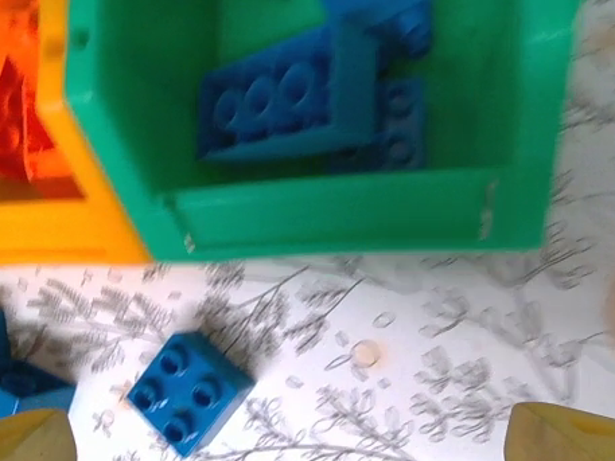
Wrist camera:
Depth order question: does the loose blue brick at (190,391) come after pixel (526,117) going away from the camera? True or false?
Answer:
true
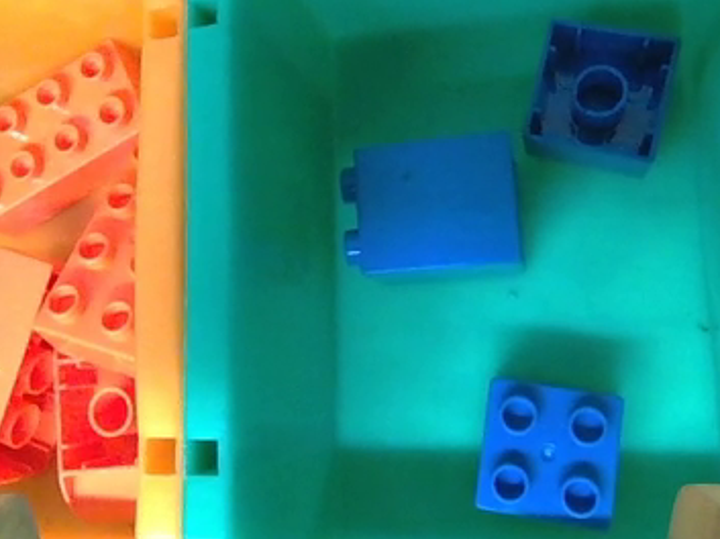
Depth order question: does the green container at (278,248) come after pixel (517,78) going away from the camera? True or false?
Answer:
false
